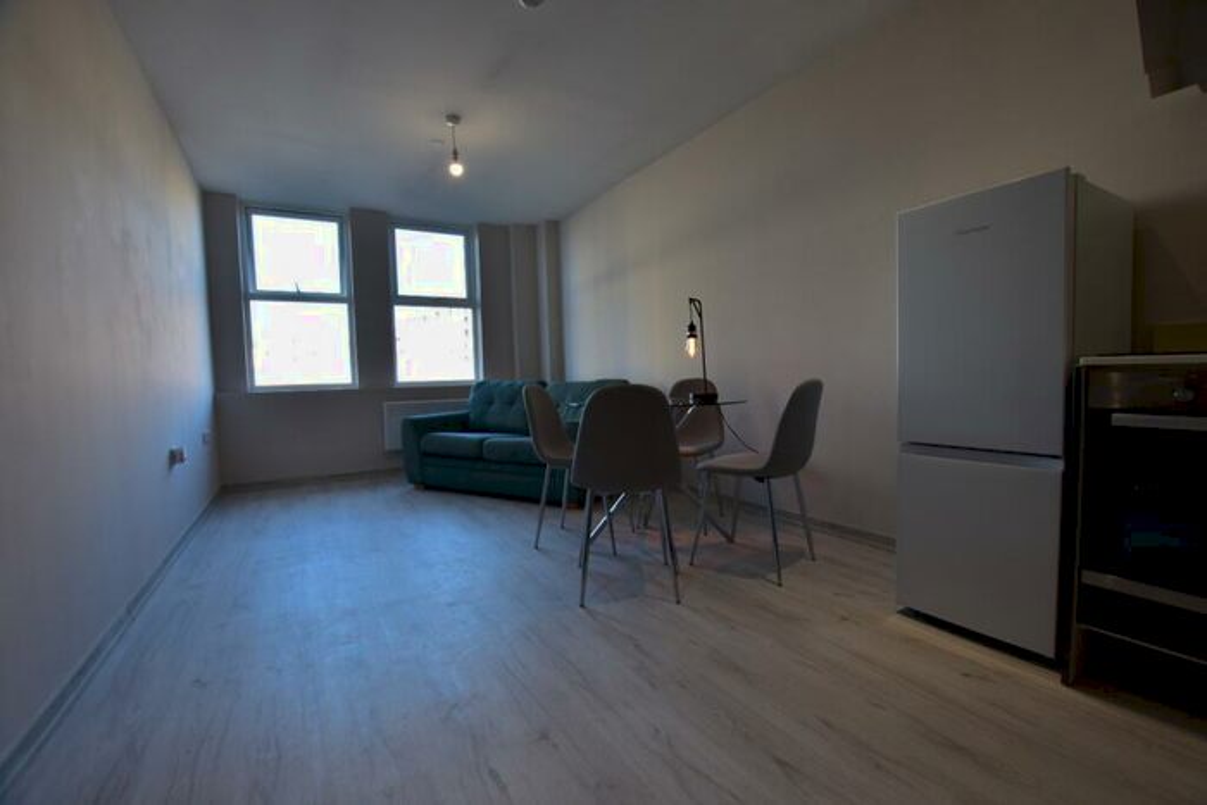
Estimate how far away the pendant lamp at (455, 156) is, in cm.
325.6
